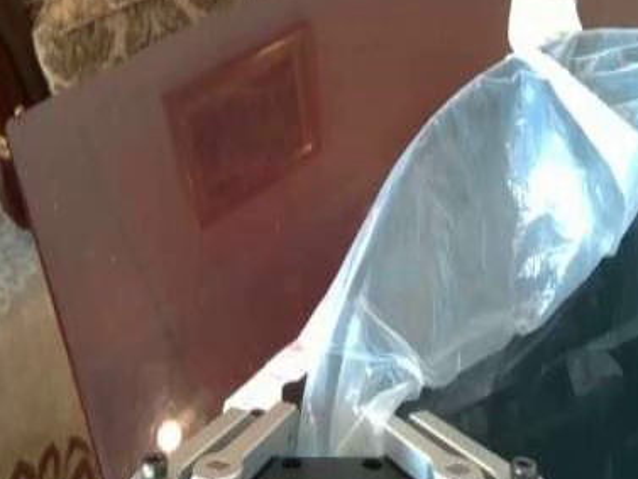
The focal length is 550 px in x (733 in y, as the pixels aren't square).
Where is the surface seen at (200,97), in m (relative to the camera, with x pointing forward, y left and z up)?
(0.863, 0.190, 0.170)

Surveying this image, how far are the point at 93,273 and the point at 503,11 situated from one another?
709 mm

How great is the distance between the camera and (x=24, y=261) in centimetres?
140.7

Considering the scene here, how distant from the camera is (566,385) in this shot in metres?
0.54

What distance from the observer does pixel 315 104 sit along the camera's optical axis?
0.83 meters

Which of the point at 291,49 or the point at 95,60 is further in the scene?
the point at 95,60

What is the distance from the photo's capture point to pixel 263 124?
811 millimetres

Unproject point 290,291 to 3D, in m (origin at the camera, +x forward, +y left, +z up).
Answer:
(0.632, 0.034, -0.044)

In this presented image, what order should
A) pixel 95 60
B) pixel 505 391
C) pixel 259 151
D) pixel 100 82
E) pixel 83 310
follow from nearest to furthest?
pixel 505 391 < pixel 83 310 < pixel 259 151 < pixel 100 82 < pixel 95 60

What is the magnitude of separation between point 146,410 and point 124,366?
5.5 cm

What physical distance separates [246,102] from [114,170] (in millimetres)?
211

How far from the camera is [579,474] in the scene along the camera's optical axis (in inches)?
19.74

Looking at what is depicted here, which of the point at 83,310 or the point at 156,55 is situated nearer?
the point at 83,310

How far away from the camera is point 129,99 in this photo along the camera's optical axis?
2.899 feet

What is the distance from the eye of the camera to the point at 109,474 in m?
0.53

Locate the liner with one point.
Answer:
(555,225)

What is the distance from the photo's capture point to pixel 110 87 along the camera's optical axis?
35.41 inches

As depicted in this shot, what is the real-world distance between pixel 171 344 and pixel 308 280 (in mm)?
163
